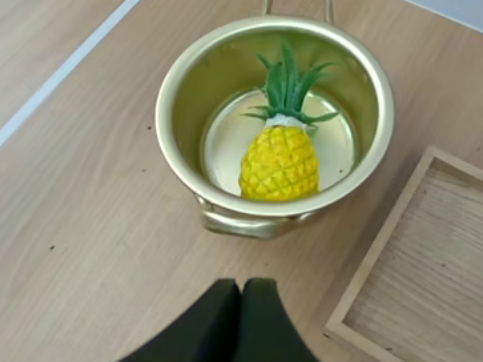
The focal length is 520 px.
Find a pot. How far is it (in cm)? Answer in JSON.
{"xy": [205, 135], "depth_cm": 42.1}
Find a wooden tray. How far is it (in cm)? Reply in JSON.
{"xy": [471, 296], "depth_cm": 36.3}
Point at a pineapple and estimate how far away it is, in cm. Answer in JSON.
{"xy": [278, 163], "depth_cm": 35.4}
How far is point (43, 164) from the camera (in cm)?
42.4
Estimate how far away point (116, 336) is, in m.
0.36
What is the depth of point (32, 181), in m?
0.42
